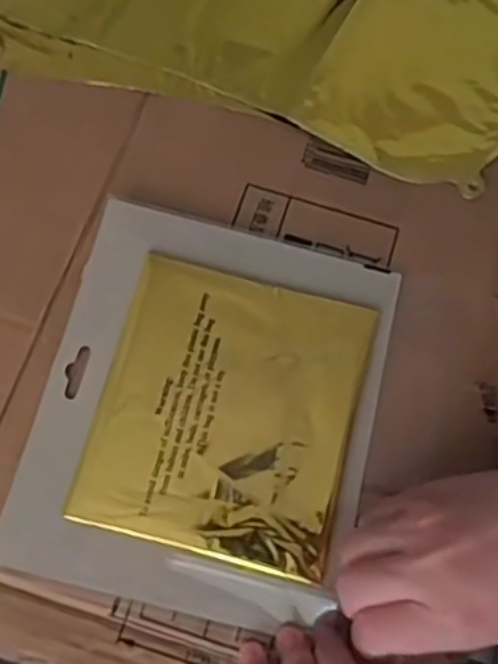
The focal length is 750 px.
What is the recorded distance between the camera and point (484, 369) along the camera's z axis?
40.0cm

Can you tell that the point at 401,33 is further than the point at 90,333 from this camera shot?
Yes

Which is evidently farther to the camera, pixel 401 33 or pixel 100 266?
pixel 401 33

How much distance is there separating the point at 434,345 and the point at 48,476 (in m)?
0.209

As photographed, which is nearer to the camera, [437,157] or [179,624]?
[179,624]

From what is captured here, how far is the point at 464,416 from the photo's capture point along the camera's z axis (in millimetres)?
390

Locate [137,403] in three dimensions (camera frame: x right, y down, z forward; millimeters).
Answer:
(-55, 35, 373)

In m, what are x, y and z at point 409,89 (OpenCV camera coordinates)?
(0.101, -0.152, 0.466)

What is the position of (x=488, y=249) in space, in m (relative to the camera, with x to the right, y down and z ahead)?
(0.135, -0.047, 0.421)

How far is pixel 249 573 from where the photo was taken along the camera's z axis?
0.356m

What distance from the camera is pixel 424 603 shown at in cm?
30.8

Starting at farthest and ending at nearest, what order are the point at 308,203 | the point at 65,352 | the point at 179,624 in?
the point at 308,203 → the point at 65,352 → the point at 179,624

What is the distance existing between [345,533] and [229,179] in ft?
0.668

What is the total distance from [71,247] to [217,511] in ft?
0.531

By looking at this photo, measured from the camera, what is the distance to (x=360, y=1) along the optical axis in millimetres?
482

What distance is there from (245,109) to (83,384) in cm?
19.0

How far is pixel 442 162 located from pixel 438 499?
207mm

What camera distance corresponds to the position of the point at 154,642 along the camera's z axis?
0.348 metres

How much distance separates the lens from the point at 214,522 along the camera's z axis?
0.361 metres

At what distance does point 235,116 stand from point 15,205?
0.138 metres

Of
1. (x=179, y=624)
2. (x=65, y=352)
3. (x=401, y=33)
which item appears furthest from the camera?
(x=401, y=33)

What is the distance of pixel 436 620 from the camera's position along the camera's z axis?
30.9 cm

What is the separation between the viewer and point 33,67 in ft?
1.508
